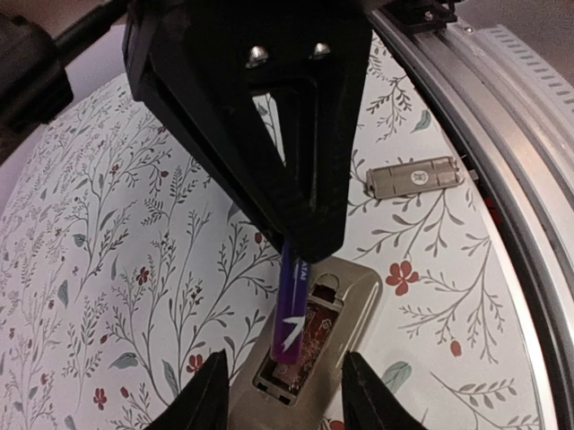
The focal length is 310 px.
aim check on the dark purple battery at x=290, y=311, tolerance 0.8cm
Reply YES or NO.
NO
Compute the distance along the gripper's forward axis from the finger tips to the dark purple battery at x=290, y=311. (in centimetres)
about 0.8cm
